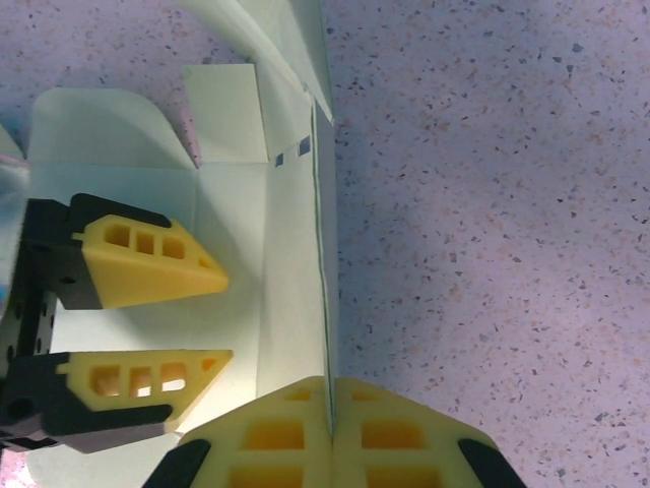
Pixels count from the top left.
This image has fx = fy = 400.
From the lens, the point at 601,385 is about 17.9 centimeters away.
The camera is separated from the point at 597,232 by 17.6 centimeters.
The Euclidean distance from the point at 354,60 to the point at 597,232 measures 13.5 centimeters.
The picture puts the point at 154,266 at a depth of 16.6 centimeters.
